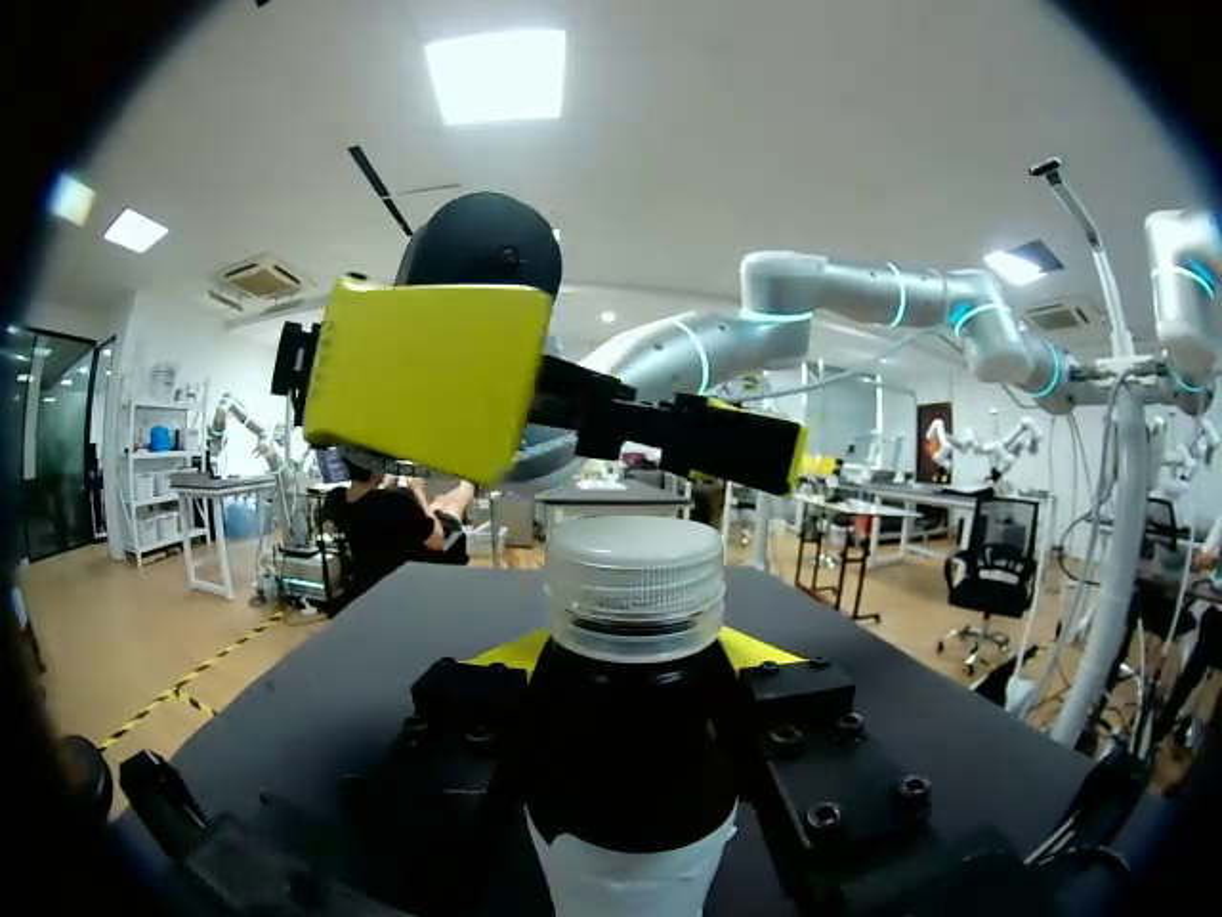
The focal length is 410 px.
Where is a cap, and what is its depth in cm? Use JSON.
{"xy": [634, 585], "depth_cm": 8.0}
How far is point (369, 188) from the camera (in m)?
1.66
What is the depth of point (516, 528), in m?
3.71
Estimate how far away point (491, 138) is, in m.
1.48
